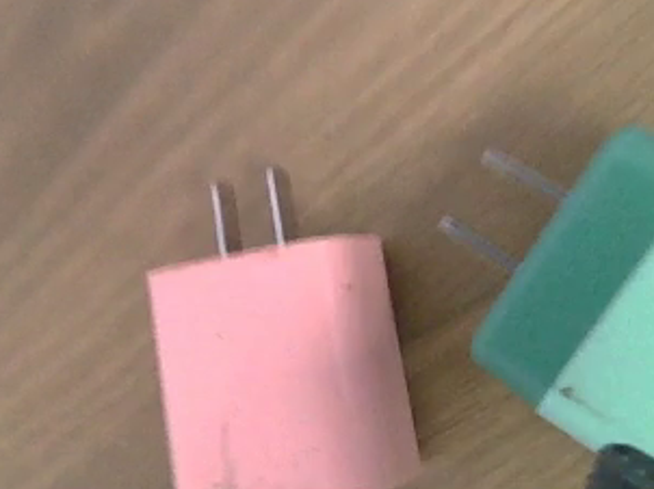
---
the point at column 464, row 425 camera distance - 0.158 meters.
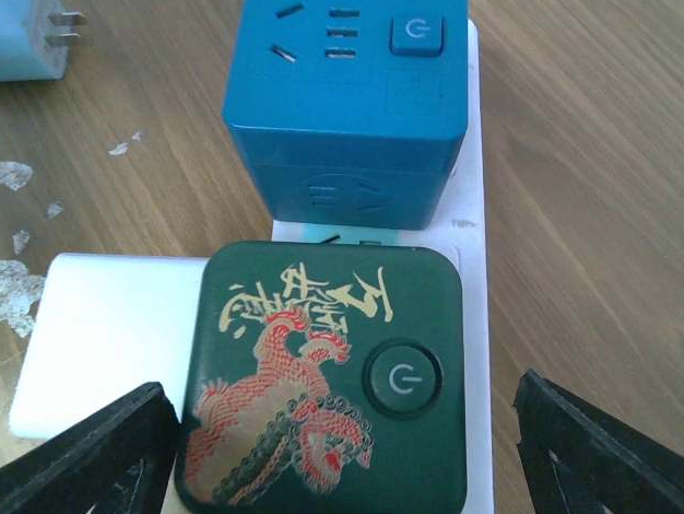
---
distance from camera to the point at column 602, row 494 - 0.067 meters.
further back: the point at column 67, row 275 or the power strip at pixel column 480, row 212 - The power strip at pixel column 480, row 212.
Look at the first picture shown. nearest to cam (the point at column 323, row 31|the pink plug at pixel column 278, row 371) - The pink plug at pixel column 278, row 371.
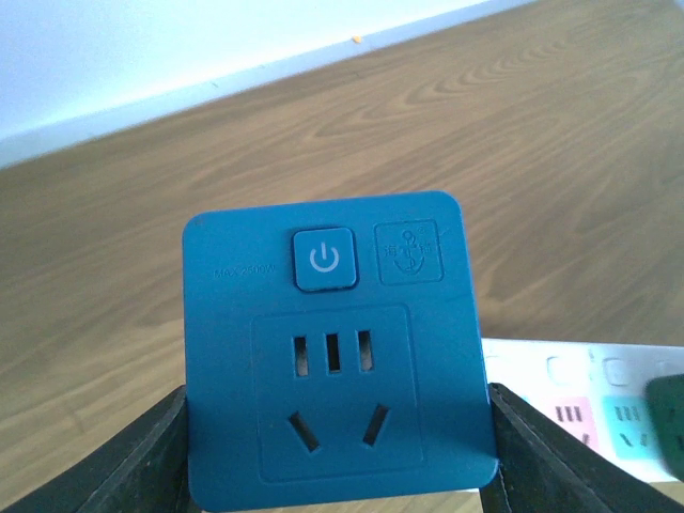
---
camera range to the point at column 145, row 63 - 0.268 meters.
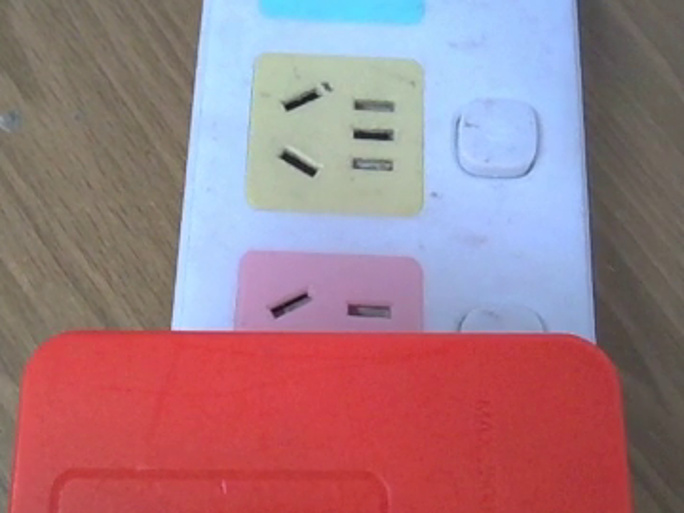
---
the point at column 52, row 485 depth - 0.068 meters.
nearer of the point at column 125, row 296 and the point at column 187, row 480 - The point at column 187, row 480.
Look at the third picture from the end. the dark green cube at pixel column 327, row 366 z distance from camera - 0.083 meters.
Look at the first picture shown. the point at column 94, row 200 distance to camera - 0.198 meters.
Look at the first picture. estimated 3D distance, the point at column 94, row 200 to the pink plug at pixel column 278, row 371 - 0.078 meters.
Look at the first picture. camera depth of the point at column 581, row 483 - 0.150 meters.
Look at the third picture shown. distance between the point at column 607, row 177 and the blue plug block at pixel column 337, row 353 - 0.391 meters.
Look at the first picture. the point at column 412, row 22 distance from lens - 0.162 meters.
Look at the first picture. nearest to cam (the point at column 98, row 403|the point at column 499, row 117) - The point at column 499, row 117.
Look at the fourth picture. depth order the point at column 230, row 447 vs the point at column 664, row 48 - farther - The point at column 664, row 48.
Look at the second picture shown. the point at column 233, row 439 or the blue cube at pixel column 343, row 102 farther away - The blue cube at pixel column 343, row 102.
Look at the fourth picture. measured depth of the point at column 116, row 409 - 0.071 meters.
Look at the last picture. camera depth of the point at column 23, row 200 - 0.170 meters.
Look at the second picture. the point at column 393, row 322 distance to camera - 0.086 meters.
